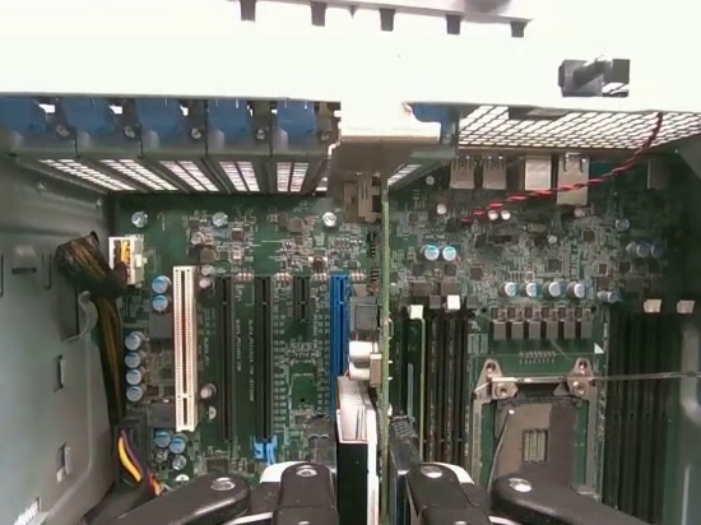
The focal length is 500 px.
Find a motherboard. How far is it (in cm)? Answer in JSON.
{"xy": [252, 303], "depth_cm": 27.2}
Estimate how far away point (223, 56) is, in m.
0.118
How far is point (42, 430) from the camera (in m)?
0.194
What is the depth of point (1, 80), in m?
0.115
